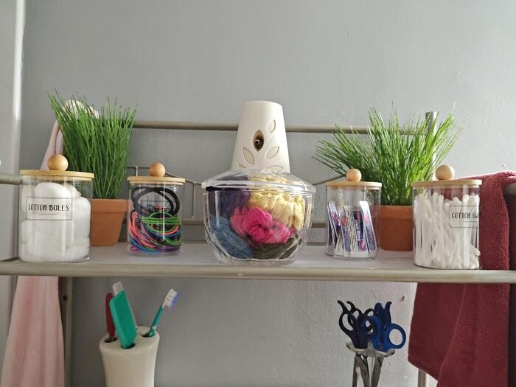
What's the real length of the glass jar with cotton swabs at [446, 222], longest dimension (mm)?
I make the glass jar with cotton swabs at [446, 222] about 117 millimeters.
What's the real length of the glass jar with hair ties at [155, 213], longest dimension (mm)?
I make the glass jar with hair ties at [155, 213] about 116 millimeters.
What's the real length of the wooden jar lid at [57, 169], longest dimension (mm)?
I make the wooden jar lid at [57, 169] about 82 millimeters.
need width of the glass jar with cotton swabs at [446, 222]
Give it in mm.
Something like 75 millimeters.
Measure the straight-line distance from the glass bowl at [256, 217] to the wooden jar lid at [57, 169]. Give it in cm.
It's about 22.9 centimeters.
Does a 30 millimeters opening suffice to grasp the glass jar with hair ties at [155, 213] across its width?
No
